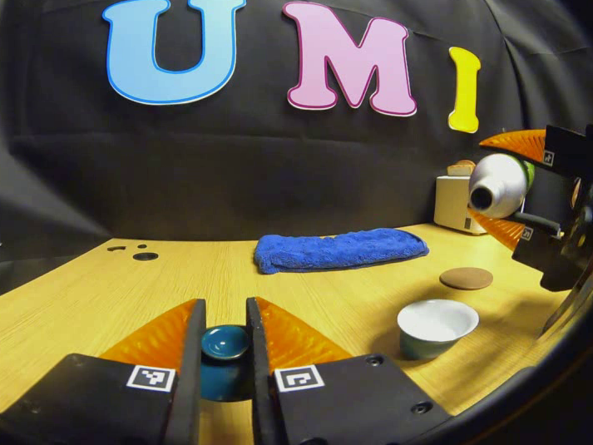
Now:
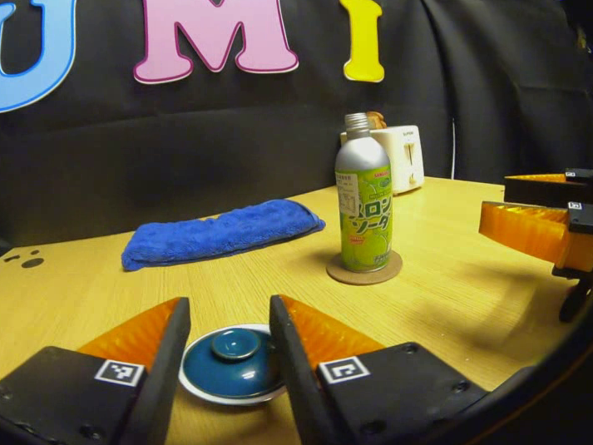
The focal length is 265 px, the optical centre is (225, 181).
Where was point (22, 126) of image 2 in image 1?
[168, 122]
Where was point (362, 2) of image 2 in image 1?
[466, 55]
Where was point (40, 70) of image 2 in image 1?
[199, 73]
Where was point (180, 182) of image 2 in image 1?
[307, 201]
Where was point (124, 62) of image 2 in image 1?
[277, 83]
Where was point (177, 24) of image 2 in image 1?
[326, 58]
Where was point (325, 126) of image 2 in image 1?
[426, 168]
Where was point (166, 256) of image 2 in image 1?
[305, 263]
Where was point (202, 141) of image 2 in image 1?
[333, 167]
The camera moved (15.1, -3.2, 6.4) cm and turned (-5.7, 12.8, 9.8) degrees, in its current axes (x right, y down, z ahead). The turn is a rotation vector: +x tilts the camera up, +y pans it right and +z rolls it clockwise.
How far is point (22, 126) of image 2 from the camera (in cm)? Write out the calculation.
Same point in image 1: (168, 122)
Lens distortion: too large to triangulate
Depth by eye ≈ 42.2 cm
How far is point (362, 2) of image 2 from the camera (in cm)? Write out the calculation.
Same point in image 1: (466, 55)
Lens distortion: too large to triangulate
Depth by eye ≈ 47.7 cm
